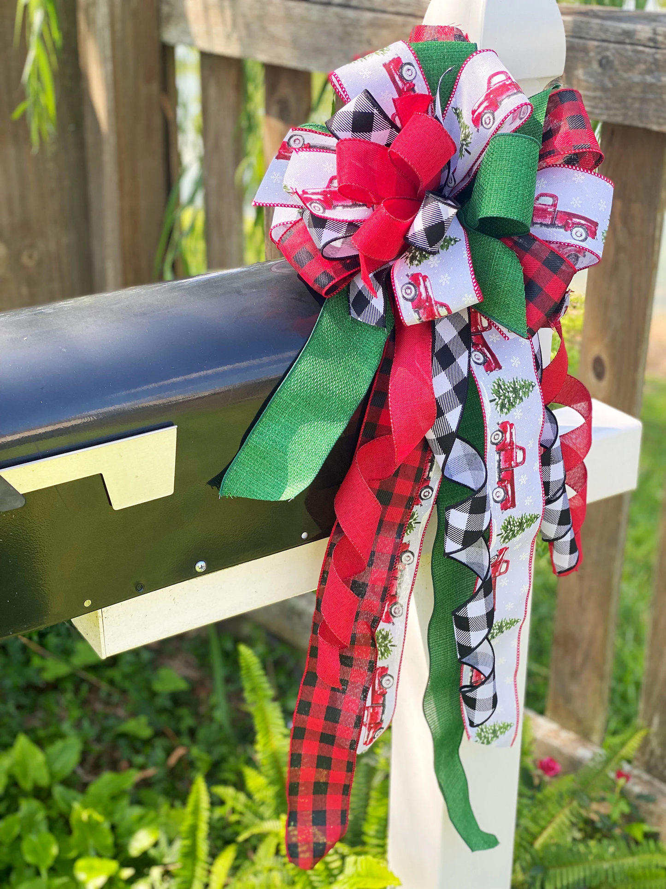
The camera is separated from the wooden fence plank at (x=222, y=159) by 2.48 m.
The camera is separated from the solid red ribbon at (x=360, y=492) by 1.15 m.
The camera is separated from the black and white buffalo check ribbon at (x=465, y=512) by 1.17 m.
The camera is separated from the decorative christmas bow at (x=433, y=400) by 1.12 m.
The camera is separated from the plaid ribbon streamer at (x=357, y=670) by 1.23 m.
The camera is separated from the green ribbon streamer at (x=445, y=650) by 1.26 m.
